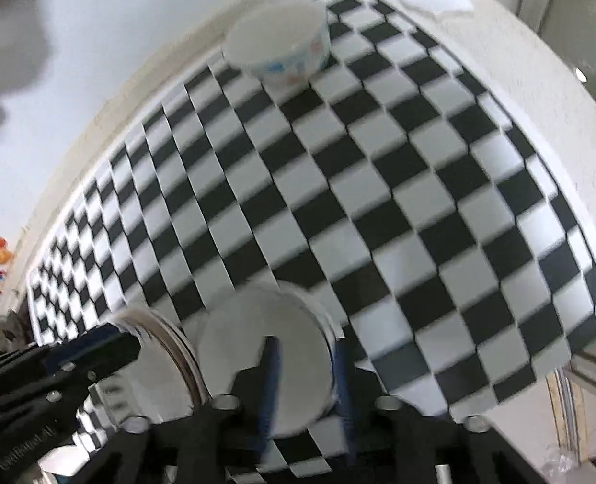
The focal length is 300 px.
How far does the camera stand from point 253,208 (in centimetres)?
28.2

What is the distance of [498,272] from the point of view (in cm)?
19.9

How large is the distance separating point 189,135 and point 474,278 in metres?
0.340

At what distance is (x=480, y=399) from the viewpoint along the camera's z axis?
0.616 ft

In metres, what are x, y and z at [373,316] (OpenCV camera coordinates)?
(0.062, 0.061, 0.231)

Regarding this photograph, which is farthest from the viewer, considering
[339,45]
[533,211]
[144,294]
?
[144,294]

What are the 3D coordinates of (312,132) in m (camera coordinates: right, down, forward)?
(0.013, -0.106, 0.271)

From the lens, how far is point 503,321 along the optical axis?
0.629ft

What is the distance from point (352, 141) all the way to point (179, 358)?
255 millimetres

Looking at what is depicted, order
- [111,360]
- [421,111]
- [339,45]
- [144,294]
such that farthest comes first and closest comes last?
1. [144,294]
2. [339,45]
3. [421,111]
4. [111,360]

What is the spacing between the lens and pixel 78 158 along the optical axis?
0.390m

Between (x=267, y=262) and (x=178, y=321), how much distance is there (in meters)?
0.128

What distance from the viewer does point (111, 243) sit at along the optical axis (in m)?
0.360

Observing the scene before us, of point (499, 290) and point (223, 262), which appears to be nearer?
point (499, 290)

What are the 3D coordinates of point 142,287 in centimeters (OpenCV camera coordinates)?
(-19.4, 5.2, 32.7)

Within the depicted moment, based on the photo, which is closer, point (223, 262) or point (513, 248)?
point (513, 248)

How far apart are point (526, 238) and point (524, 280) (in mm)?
35

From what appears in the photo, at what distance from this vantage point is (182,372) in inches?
9.37

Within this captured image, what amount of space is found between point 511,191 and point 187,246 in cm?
32.2

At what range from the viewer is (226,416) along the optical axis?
7.0 cm

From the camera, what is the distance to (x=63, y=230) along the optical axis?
0.430m

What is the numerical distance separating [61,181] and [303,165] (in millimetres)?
458

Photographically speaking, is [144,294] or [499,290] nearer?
[499,290]
